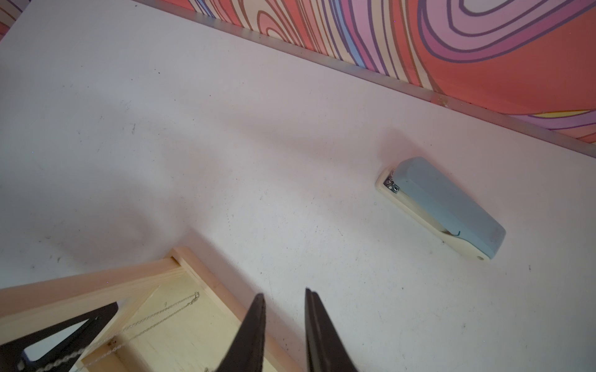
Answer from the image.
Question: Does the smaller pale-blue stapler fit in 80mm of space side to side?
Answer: yes

